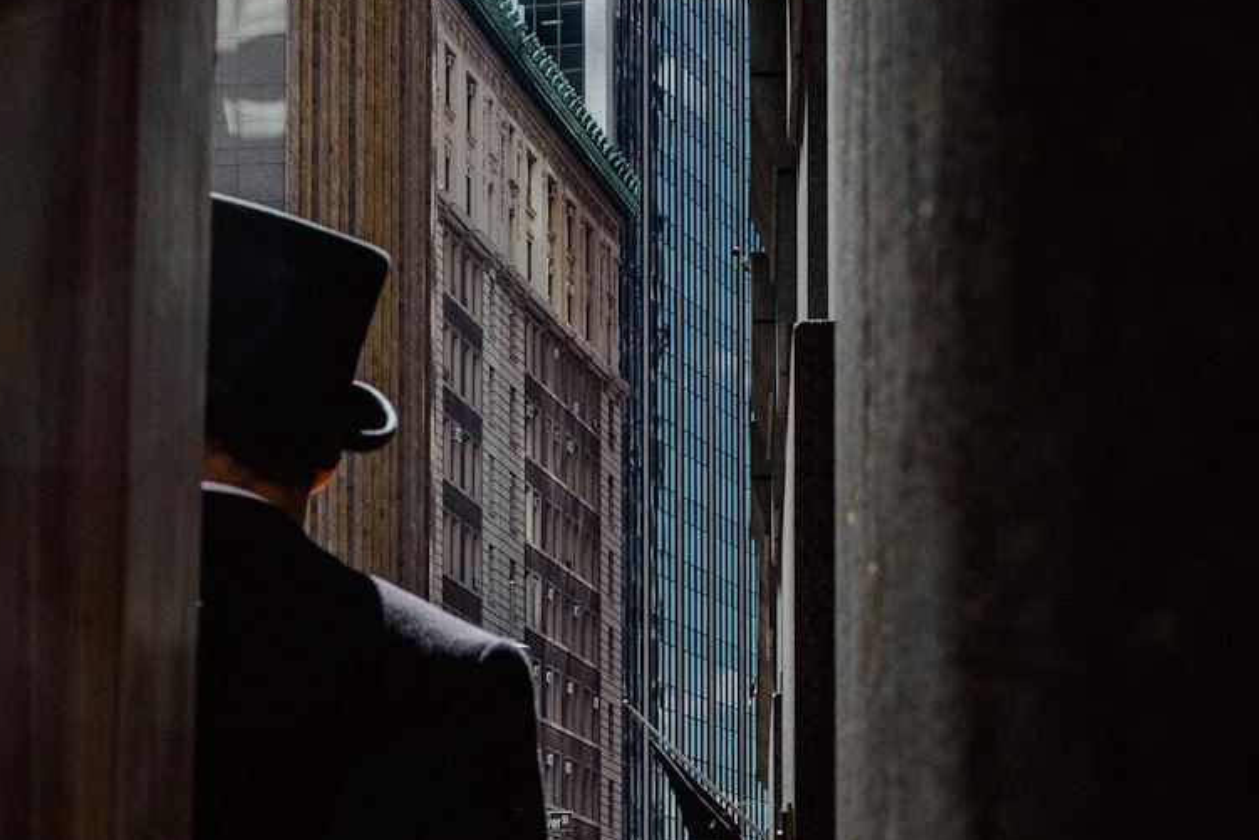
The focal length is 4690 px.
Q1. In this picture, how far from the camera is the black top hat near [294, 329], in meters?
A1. approximately 3.03 meters

